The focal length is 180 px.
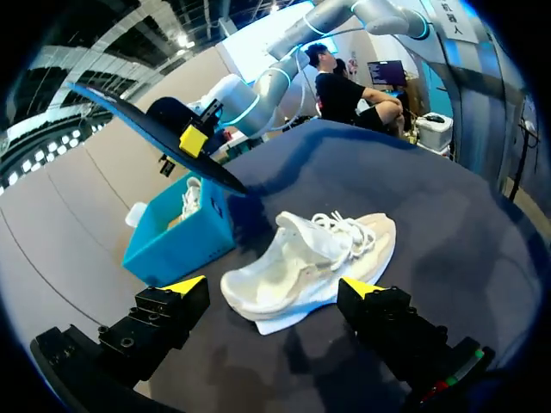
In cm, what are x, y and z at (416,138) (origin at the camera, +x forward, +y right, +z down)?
(165.4, 181.5, -91.8)

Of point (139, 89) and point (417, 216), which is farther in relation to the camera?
point (139, 89)

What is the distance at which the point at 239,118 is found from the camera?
367mm

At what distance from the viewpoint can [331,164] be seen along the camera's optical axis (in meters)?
0.541

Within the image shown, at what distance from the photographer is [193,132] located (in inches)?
6.61

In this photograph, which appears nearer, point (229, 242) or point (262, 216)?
point (229, 242)

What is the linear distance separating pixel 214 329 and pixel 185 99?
95.61 inches

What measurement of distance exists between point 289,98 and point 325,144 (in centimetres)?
162.2

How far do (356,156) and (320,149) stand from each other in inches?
6.47

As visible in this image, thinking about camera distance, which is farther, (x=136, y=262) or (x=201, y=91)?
(x=201, y=91)

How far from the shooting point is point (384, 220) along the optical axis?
9.73 inches

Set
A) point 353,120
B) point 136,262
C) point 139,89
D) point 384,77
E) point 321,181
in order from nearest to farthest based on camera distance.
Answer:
1. point 136,262
2. point 321,181
3. point 353,120
4. point 384,77
5. point 139,89

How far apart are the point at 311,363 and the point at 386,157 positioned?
54.5cm

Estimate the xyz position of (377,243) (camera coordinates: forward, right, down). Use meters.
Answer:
(0.231, 0.150, 0.047)

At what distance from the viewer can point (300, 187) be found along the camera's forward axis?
0.520 m

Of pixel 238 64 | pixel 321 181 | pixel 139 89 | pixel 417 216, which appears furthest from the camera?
pixel 139 89

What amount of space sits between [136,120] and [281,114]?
6.965 ft

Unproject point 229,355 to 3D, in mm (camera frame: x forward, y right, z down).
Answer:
(236, -77, 252)

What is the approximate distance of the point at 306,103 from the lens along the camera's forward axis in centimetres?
192.5

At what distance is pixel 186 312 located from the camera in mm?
66

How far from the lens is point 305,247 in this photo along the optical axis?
0.806ft

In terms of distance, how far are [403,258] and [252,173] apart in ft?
2.018

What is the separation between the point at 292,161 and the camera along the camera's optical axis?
0.662m
